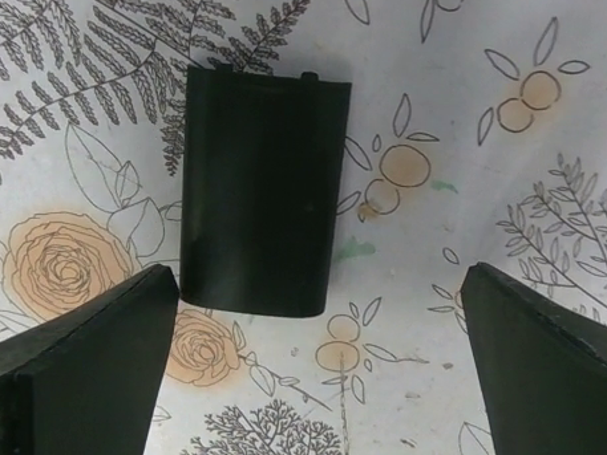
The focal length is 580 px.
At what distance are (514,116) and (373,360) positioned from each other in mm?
80

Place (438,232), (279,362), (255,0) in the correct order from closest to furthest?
(255,0), (438,232), (279,362)

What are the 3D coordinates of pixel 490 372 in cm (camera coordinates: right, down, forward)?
(4.2, 3.2, 12.7)

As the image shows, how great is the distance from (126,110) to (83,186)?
2.5 centimetres

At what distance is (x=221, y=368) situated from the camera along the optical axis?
17.5 cm

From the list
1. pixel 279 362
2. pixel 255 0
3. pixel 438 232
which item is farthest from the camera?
pixel 279 362

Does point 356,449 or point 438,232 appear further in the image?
point 356,449

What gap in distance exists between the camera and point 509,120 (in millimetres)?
138

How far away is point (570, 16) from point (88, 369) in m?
0.124

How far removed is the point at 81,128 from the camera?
0.485 feet

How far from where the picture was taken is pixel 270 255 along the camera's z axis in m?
0.147

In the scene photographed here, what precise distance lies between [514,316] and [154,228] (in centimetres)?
9.6

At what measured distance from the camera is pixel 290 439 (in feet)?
0.607

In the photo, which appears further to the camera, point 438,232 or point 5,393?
point 438,232

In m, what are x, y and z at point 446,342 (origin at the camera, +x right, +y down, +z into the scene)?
(0.041, 0.033, 0.165)

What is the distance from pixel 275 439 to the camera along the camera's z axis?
0.185 meters

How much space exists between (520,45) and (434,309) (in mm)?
74

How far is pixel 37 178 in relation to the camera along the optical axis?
0.155 meters

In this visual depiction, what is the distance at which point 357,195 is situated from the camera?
149 mm

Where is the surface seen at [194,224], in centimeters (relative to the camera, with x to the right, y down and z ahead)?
(-2.7, -0.1, 14.6)

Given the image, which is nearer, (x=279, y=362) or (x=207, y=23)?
(x=207, y=23)

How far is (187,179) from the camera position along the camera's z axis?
0.474ft
